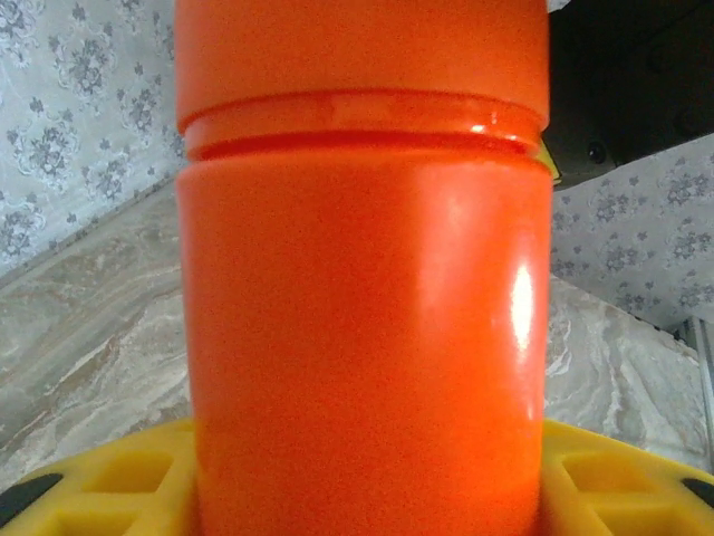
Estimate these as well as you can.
Q: dist the spot at (576,434) to the spot at (79,63), in centimeters?
A: 48.6 cm
Q: between the spot at (52,197) and the spot at (609,362) which is further from camera
A: The spot at (609,362)
Q: How far is the spot at (127,55) from me, looking through this camera, in centimeters?
A: 43.7 cm
